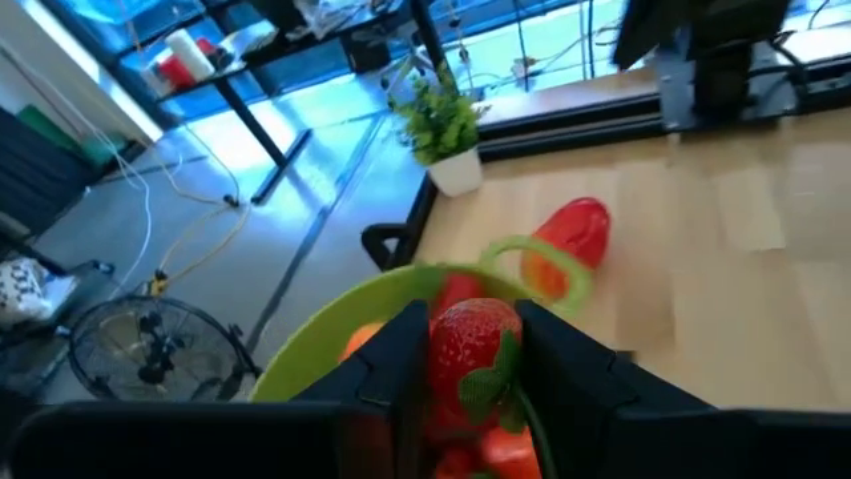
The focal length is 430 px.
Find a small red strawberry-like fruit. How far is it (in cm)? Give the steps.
Position in the image: (474, 346)
Opposite edges: (456, 416), (488, 298)
Size in pixels = sqrt((488 - 456)^2 + (416 - 298)^2) = 122 px
Actual size: about 2.7 cm
Depth = focal length * actual size / size in pixels = 430 * 2.7 / 122 = 9.5 cm
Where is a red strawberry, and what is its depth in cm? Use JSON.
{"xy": [462, 288], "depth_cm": 18.3}
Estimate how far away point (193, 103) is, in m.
4.16
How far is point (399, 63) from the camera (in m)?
3.41
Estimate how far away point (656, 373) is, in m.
0.35
